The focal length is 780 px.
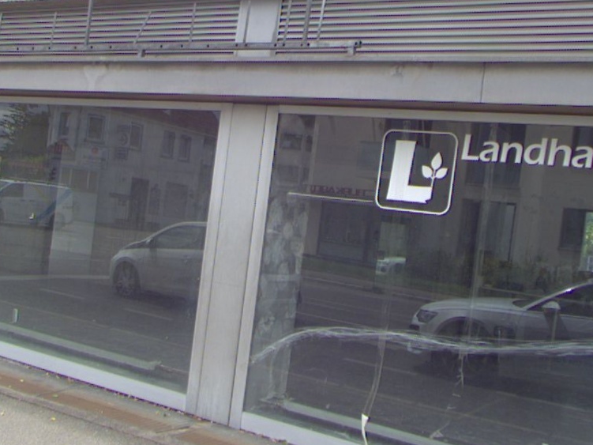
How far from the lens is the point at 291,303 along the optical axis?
20.0 ft

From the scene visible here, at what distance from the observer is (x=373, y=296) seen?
17.9m

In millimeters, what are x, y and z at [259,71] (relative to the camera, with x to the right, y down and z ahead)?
(-258, -972, 5252)

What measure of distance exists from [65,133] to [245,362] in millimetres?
8488

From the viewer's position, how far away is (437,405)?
22.6 feet

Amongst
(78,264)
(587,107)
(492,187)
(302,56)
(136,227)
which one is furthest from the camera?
(78,264)

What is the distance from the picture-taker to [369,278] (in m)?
17.9

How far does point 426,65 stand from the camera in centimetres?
470

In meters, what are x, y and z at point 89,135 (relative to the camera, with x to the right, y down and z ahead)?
(-3.45, -1.39, 12.78)

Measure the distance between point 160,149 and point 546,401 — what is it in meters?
7.23

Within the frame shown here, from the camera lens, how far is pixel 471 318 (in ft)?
34.2

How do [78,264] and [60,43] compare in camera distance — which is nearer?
[60,43]

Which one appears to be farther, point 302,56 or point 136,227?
point 136,227

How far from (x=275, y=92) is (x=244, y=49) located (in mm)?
472

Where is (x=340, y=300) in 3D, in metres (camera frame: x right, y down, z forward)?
(0.88, 1.55, 16.04)

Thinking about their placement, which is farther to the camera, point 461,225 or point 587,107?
point 461,225

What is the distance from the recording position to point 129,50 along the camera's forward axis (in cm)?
596

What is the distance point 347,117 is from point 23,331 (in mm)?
3717

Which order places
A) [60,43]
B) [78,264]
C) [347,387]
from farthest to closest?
1. [78,264]
2. [347,387]
3. [60,43]

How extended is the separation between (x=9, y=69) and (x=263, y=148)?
2444mm

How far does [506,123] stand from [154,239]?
852cm

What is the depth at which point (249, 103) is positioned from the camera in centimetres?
568

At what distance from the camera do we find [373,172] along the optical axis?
711 inches
